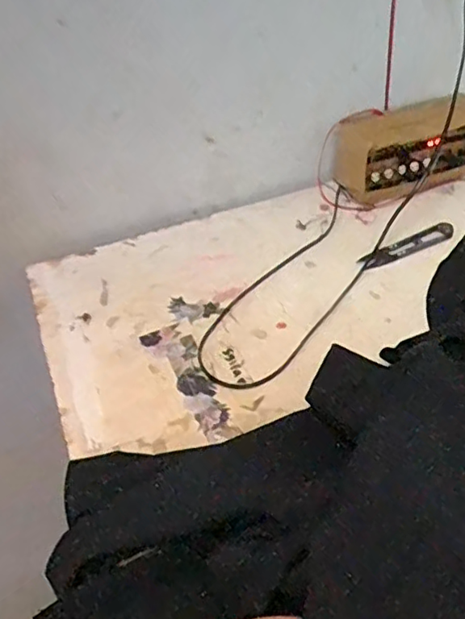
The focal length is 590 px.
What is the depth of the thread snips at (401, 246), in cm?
63.9
